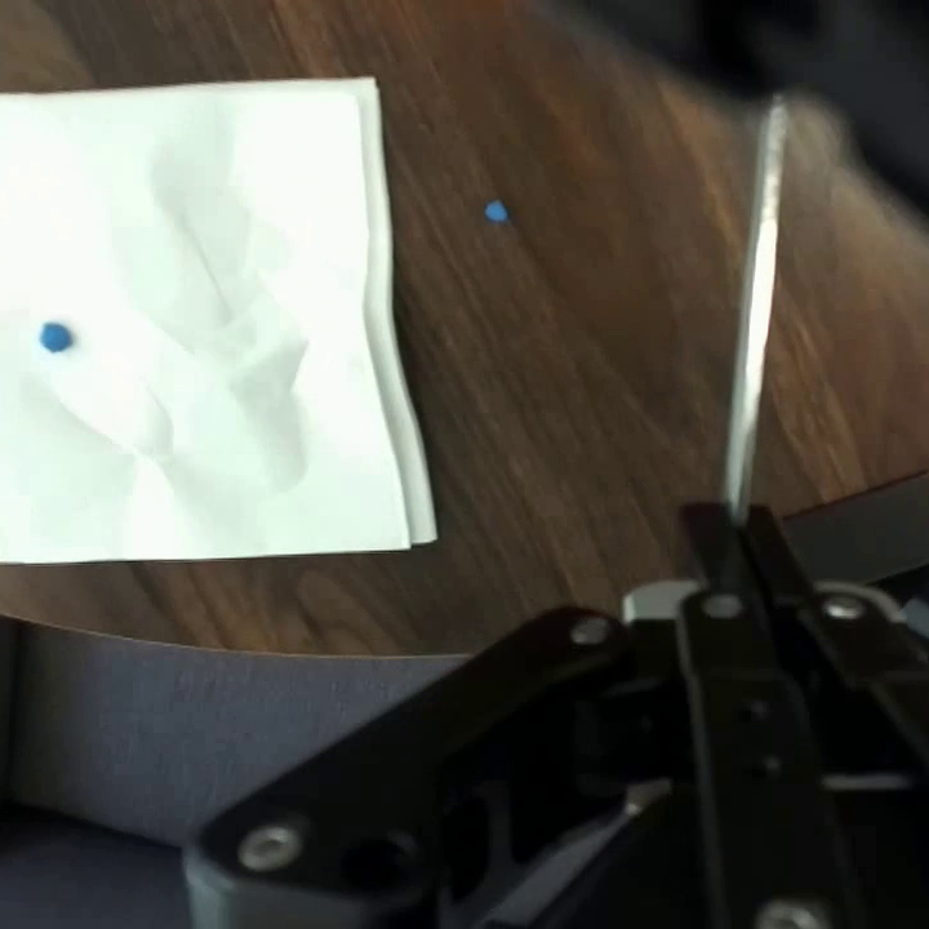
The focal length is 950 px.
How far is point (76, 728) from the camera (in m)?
1.047
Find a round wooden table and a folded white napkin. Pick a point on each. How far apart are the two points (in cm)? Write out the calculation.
Round wooden table: at (573, 413), depth ≈ 24.7 cm
Folded white napkin: at (159, 321), depth ≈ 23.6 cm
Gap in the image plane ≈ 10.6 cm
Depth gap = 24.7 - 23.6 = 1.1 cm
Distance = √(gap in the image plane² + depth gap²) = √(10.6² + 1.1²) = 10.7 cm
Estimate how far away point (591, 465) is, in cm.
25.2
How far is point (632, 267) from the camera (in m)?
0.233
